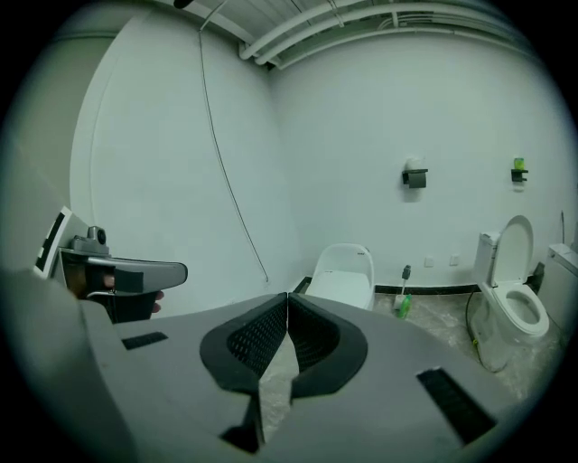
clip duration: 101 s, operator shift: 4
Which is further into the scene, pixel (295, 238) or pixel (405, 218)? pixel (295, 238)
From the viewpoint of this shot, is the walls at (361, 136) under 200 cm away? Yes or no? Yes.
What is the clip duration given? The clip duration is 101 s.
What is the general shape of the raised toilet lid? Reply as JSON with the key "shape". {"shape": "oval"}
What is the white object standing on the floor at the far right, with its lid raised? It is a toilet.
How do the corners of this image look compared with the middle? The corners are black, while the middle is lit and visible.
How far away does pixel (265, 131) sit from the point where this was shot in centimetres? 103
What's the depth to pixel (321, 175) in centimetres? 114
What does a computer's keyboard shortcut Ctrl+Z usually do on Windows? It usually undoes the last action.
